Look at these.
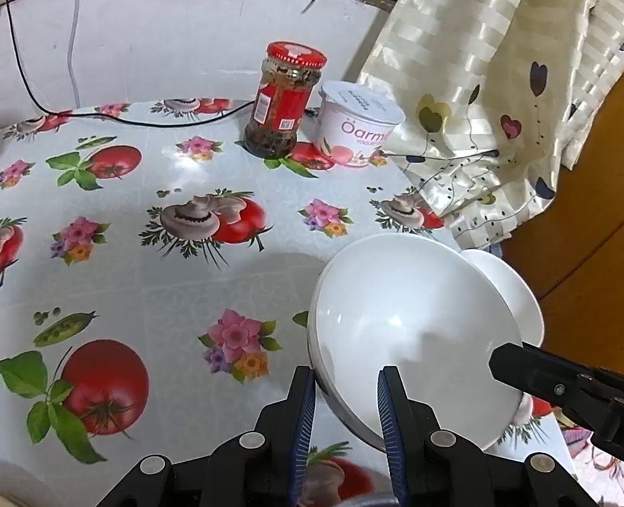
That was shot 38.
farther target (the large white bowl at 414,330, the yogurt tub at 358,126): The yogurt tub
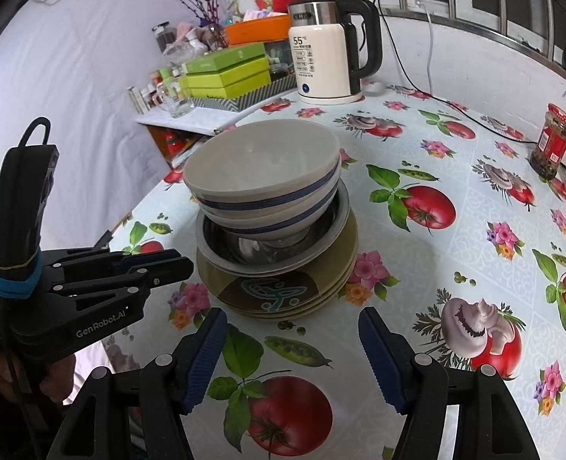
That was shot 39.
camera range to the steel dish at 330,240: 6.2 inches
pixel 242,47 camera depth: 18.2 inches
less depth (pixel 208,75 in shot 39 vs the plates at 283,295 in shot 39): The plates at 283,295 in shot 39
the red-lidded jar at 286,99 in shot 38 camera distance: 13.0 inches
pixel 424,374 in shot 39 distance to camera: 2.3 inches
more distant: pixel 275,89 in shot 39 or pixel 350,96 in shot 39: Pixel 275,89 in shot 39
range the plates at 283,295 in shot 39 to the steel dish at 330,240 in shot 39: 2.1 inches
